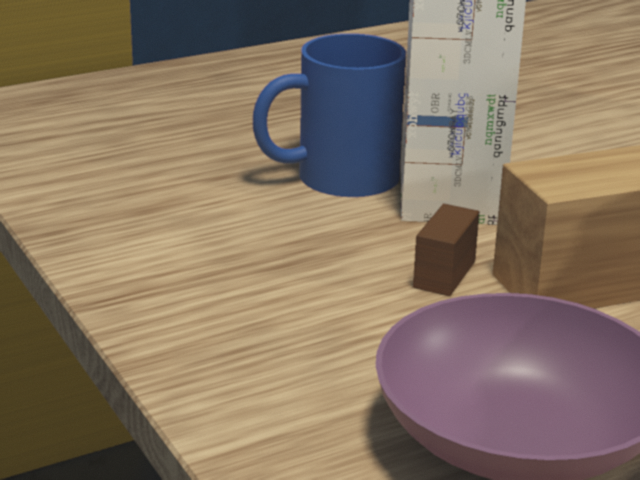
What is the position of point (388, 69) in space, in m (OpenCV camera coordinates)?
(0.044, -0.110, 0.860)

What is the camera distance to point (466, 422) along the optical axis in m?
0.662

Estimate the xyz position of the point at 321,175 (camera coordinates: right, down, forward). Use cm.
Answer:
(0.1, -4.3, 89.3)

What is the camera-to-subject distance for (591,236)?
74.5cm

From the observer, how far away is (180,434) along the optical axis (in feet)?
2.149

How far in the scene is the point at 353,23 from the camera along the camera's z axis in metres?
3.228

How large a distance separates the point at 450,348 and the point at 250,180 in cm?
26.6

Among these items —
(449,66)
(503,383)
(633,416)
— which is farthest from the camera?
(449,66)

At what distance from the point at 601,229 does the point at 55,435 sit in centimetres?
131.6

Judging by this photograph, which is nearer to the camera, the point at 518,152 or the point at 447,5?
the point at 447,5

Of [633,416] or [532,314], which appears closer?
[633,416]

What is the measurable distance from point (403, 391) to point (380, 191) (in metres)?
0.263

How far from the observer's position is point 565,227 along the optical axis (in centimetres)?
73.5

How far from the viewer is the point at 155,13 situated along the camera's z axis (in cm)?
319.3

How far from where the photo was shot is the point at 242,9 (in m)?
3.199

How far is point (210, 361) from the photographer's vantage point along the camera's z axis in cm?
71.3

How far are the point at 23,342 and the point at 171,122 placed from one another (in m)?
0.899

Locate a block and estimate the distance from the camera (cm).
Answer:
[445,249], 76.6 cm
